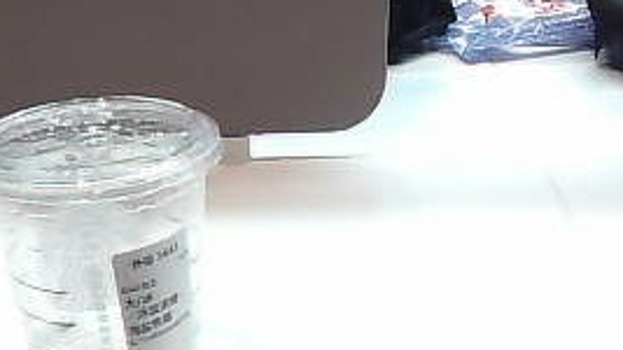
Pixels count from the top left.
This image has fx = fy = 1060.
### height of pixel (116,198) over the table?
Its height is 0.115m.

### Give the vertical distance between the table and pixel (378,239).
It's 0.000m up.

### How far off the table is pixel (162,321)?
Its height is 0.061m.

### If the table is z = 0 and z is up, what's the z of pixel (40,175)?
Its height is 0.123m.

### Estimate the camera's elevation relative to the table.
It's 0.247m up.

